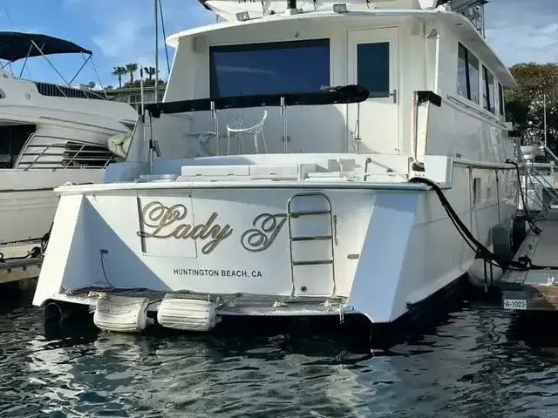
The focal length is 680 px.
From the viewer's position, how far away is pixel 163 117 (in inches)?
318

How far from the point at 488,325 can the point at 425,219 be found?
1455mm

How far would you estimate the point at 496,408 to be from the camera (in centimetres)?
450

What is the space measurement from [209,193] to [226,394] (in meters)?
2.00

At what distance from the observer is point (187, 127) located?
8.45 m

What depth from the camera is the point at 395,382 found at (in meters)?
4.98

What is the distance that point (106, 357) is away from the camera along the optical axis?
5770 mm

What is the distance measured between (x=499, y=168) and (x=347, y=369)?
595 centimetres

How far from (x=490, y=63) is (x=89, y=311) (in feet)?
23.9

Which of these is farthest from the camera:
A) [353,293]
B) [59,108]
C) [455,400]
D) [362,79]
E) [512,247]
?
[59,108]

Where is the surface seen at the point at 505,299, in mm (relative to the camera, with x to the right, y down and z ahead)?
(2147, 856, 6422)

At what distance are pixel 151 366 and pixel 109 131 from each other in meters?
10.4

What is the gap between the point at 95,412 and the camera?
4.54 meters

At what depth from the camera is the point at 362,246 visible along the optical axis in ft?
19.2

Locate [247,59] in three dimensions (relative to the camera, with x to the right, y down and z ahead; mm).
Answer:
(-395, -1856, 8398)

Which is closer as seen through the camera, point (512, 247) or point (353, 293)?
point (353, 293)

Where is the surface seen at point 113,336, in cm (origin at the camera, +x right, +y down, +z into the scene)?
(-158, 122, 646)

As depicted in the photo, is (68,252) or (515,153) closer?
(68,252)

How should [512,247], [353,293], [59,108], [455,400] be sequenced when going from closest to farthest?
[455,400]
[353,293]
[512,247]
[59,108]

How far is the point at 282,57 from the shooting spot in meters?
8.21

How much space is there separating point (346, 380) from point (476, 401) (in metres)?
0.93

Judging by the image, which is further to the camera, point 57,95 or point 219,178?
point 57,95

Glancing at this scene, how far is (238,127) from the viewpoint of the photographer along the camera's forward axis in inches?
322
